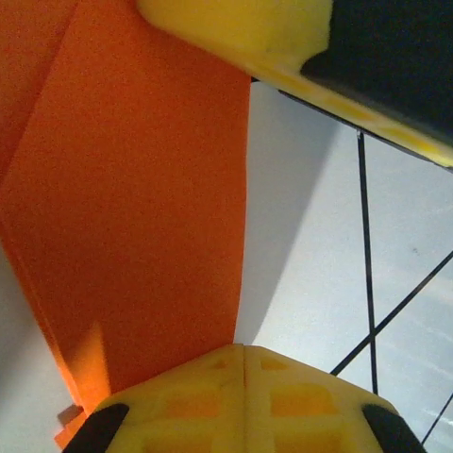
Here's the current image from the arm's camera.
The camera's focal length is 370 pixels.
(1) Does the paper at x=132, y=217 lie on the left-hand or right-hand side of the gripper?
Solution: The answer is left.
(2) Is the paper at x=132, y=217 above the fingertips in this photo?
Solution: Yes.
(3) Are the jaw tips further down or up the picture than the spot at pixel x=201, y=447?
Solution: The jaw tips are further up in the picture.
